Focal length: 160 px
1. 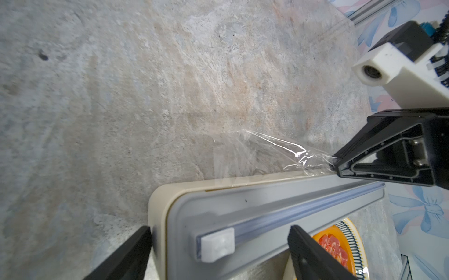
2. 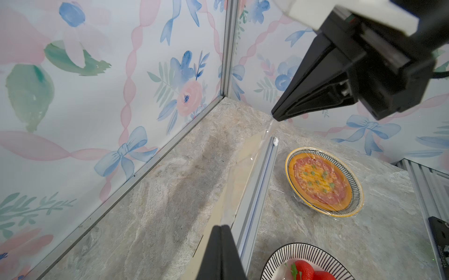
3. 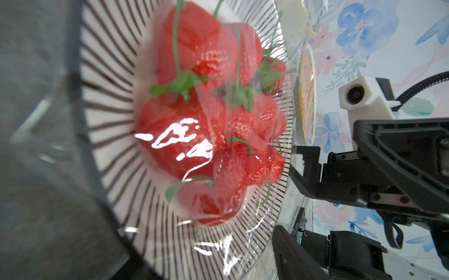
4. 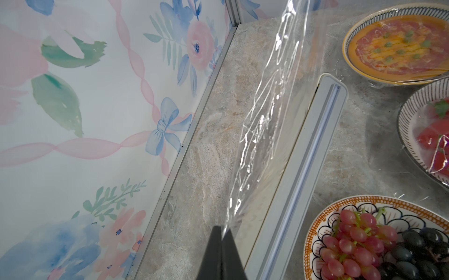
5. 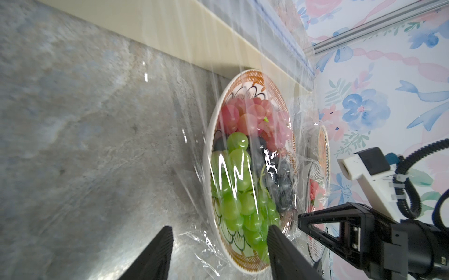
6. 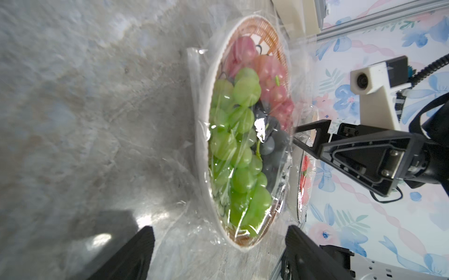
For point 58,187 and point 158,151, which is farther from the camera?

Point 158,151

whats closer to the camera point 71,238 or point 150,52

Point 71,238

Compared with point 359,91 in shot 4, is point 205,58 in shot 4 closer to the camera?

Nope

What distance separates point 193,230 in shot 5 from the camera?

14.2cm

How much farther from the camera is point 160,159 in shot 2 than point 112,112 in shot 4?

17.7cm

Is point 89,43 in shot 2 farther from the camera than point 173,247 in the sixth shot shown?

Yep

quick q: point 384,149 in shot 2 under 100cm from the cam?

Yep

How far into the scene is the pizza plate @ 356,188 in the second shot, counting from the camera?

43.3cm

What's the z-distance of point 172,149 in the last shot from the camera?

11.3cm

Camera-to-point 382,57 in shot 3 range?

45.8cm

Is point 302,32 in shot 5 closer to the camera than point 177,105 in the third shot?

Nope

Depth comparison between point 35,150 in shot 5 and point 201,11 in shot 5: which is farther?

Point 201,11 in shot 5

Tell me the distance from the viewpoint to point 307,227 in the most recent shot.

74.5cm

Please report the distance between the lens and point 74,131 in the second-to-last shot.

8.6cm

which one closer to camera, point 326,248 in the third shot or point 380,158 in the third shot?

Point 380,158 in the third shot

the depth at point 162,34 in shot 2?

36.9cm

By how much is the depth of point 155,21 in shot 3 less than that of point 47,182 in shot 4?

16.0cm

